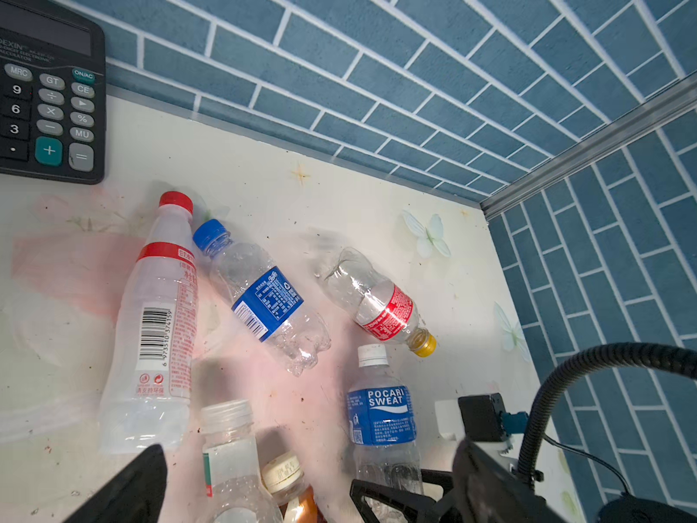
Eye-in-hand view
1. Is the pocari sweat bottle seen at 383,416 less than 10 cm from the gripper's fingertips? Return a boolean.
False
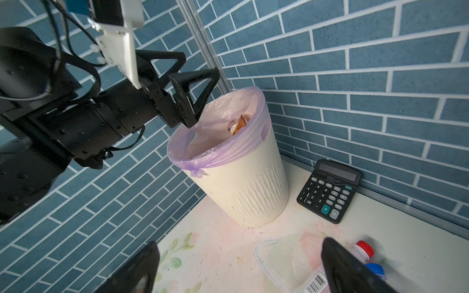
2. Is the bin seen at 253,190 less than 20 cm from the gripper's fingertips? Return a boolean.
False
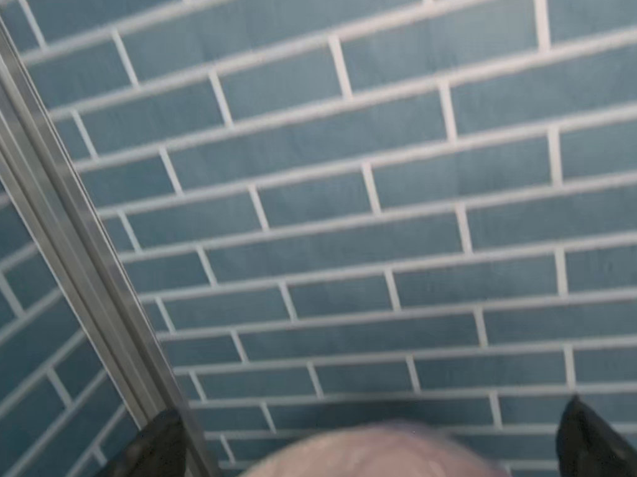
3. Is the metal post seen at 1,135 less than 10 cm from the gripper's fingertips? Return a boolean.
False
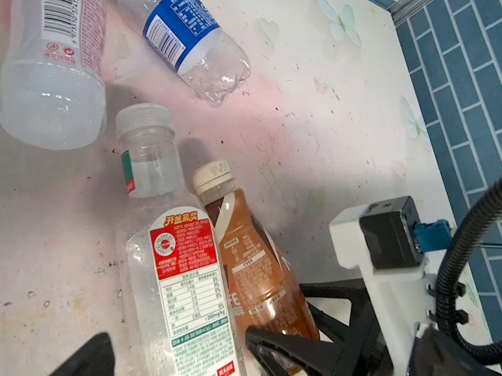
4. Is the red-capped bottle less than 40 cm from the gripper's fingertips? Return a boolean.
True
